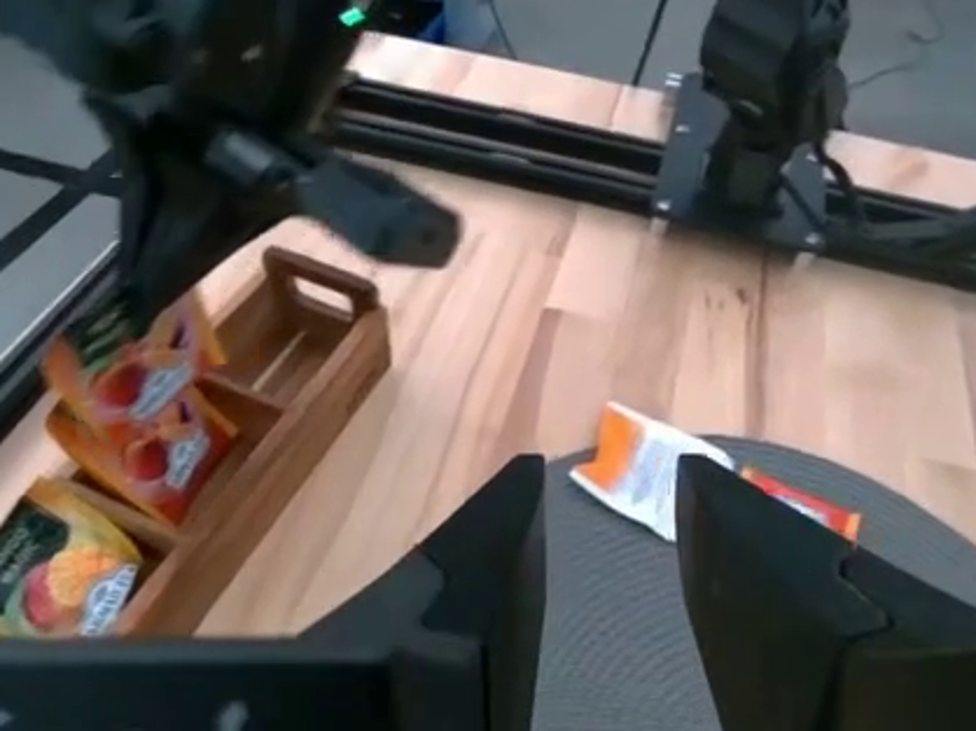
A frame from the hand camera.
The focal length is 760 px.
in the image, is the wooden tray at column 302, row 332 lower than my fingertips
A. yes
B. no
B
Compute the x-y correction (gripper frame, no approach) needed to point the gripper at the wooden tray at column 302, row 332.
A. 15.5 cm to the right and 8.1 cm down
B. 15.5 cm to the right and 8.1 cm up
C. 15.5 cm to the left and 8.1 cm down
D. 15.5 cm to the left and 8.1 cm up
C
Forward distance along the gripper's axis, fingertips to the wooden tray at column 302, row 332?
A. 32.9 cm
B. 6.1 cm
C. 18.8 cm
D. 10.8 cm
A
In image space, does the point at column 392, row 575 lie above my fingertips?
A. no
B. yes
A
